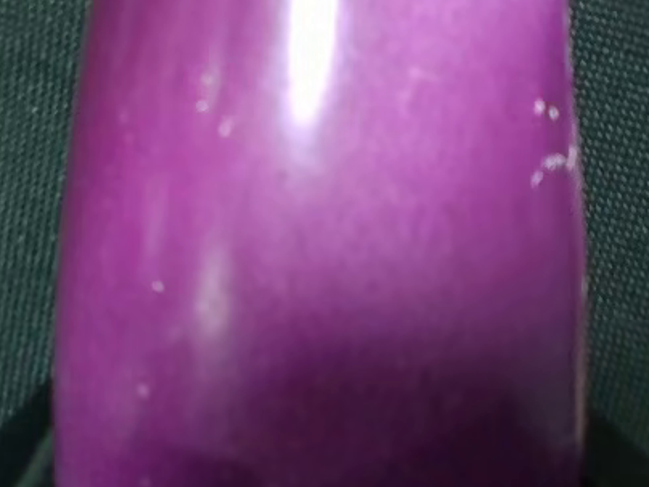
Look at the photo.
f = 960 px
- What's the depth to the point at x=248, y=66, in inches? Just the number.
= 2.7
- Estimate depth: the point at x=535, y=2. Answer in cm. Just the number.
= 7.4
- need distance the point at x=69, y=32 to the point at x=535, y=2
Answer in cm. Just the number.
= 13.3
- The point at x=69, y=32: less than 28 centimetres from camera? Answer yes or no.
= yes
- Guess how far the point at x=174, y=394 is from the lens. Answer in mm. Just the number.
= 70
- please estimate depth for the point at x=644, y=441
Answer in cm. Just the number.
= 21.7
